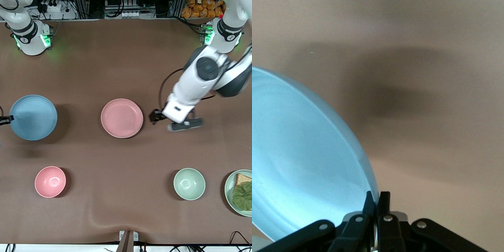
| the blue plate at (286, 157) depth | 0.197 m |
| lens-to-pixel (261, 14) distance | 0.255 m |
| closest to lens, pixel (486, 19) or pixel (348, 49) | pixel (486, 19) |
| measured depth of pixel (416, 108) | 0.257 m |
